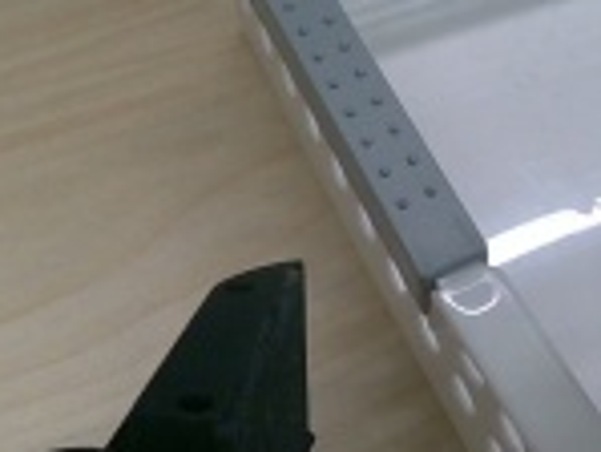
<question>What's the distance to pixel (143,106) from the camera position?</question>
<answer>About 0.245 meters.</answer>
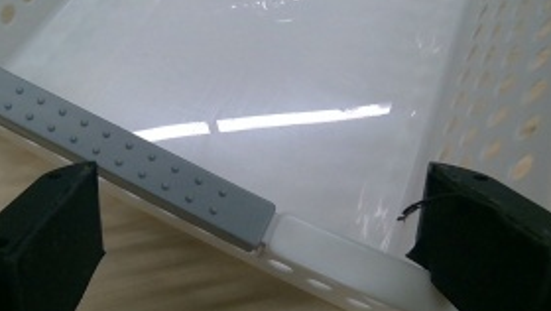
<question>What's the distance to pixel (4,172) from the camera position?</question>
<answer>About 0.165 meters.</answer>
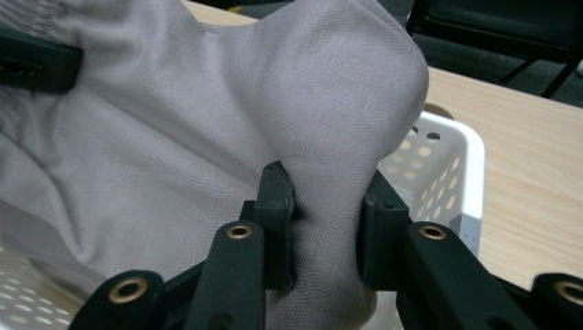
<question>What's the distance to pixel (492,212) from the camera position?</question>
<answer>About 0.250 meters.</answer>
